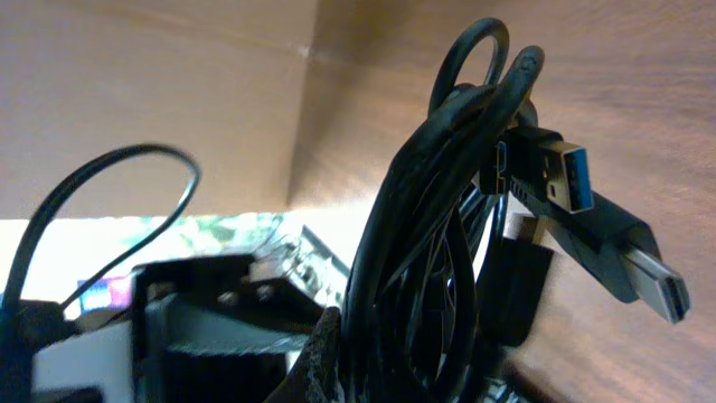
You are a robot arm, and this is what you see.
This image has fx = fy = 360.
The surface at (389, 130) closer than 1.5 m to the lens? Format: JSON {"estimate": true}
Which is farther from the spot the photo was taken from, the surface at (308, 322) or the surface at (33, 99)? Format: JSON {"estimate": "surface at (33, 99)"}
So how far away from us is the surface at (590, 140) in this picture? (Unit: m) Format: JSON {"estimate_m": 0.364}
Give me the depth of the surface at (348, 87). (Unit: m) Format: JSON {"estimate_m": 0.721}
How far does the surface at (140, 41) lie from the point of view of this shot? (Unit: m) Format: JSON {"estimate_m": 0.670}
